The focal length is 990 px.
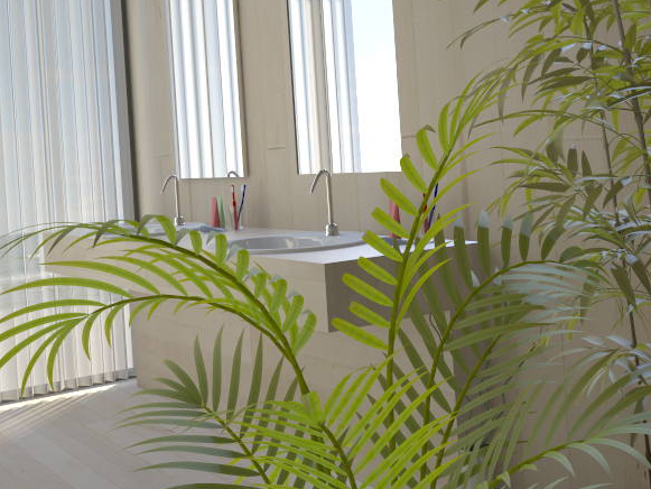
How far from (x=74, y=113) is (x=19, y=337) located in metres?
1.05

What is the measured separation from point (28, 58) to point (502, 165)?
275cm

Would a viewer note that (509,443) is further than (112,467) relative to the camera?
No

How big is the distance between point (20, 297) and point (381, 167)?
2161 mm

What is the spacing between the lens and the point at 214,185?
167 inches

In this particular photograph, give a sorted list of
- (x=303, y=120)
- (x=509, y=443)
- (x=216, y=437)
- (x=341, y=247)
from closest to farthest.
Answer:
(x=509, y=443) < (x=216, y=437) < (x=341, y=247) < (x=303, y=120)

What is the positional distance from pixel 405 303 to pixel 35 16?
3797mm

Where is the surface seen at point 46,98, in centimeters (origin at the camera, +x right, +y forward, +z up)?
(-131, 467, 69)

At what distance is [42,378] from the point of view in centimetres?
470

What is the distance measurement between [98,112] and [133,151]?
0.31 metres

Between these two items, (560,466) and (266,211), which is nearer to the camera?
(560,466)

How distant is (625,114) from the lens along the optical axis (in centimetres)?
232

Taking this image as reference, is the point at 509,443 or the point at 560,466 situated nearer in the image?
the point at 509,443

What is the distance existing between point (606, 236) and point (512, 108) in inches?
41.9

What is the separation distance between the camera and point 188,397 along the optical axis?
143cm

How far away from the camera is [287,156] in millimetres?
3702

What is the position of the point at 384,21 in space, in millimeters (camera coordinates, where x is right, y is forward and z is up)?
(188, 3103, 707)

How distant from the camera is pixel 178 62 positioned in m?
4.39

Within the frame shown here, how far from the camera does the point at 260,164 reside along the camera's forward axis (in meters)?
3.89

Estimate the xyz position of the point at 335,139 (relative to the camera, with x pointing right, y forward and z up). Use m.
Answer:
(0.03, 3.42, 0.36)

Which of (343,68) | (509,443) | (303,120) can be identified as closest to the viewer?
(509,443)

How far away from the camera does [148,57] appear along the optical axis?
4730 millimetres

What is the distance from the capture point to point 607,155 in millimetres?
1716
